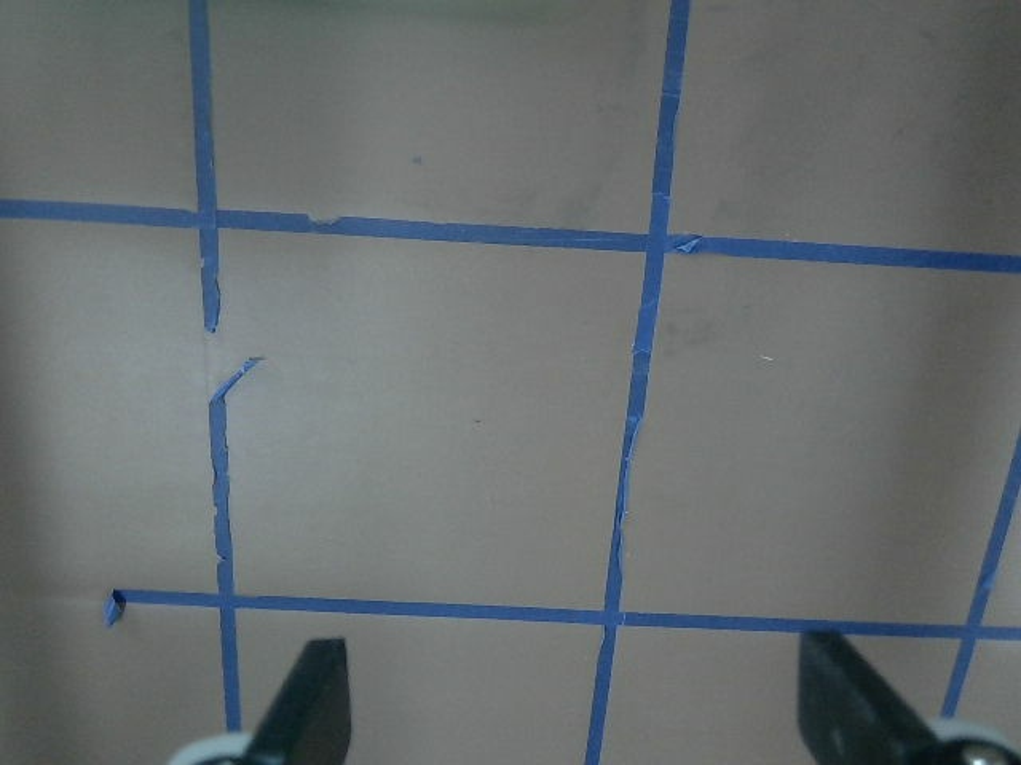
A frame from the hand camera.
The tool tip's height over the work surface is 27cm.
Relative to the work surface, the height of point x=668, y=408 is 0cm.
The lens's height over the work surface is 41cm.
